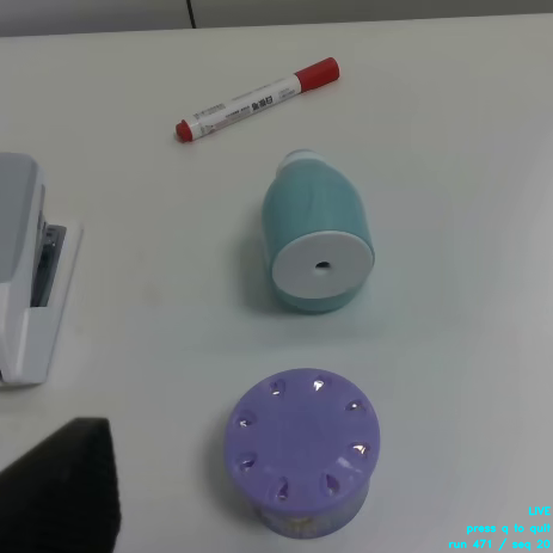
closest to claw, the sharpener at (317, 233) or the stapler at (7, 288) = The sharpener
